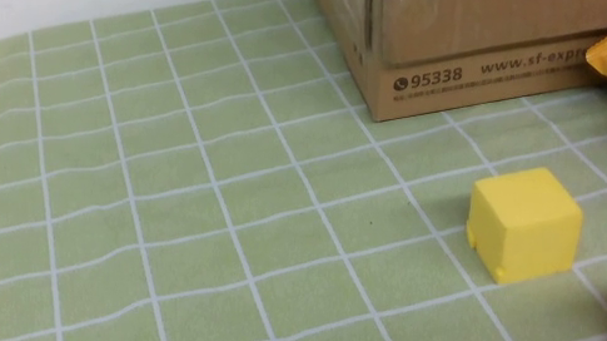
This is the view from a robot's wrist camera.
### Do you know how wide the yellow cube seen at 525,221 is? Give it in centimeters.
approximately 5.6 centimeters

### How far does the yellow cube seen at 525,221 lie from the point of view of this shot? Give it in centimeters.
approximately 34.5 centimeters

